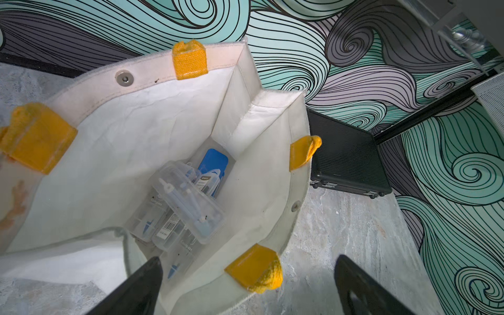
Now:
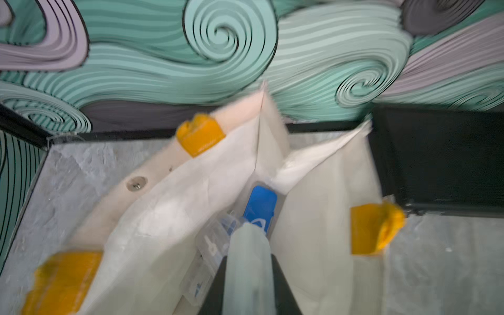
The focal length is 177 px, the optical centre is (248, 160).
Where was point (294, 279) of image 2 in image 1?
[242, 211]
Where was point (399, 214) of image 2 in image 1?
[320, 139]
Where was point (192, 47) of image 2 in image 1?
[173, 1]
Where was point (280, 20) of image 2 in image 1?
[252, 12]
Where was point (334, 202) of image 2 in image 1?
[279, 143]
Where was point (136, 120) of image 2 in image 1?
[78, 57]
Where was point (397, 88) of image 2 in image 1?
[318, 101]
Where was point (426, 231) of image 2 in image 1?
[326, 200]
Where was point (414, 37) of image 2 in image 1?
[330, 64]
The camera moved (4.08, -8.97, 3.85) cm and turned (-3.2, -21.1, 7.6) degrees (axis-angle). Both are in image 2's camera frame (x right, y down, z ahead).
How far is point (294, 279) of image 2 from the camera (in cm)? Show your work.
Same point in image 1: (242, 211)
Lens distortion: small, but non-square pixels can throw off triangulation
Depth ≈ 22.6 cm
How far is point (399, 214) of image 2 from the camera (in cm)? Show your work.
Same point in image 1: (320, 139)
Lens distortion: small
Without the rotation = (320, 139) rotated by (3.2, 21.1, -7.6) degrees = (410, 105)
Shift in y = 105 − 214 = -109 px
Pixels from centre = 105 − 160 = -55 px
Depth = (focal length × move down − pixels from centre × move ahead) / shift = (177 × (-8.97) − (-55) × 3.85) / (-109) = (-1587.69 − (-211.75)) / (-109) = -1375.94 / (-109) = 12.6 cm
